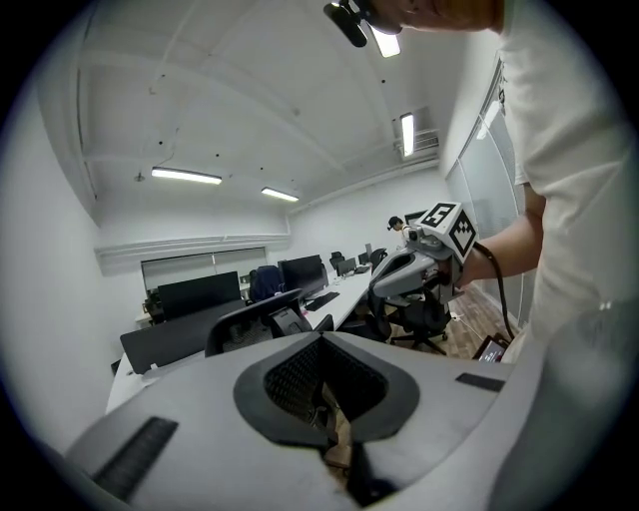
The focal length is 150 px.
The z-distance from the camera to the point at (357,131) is 272 cm.
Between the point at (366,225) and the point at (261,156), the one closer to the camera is the point at (261,156).
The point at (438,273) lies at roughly 20 cm from the camera.
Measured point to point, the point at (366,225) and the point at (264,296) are 347 cm apart.
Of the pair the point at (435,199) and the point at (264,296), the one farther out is the point at (435,199).
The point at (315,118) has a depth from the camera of 222 cm.
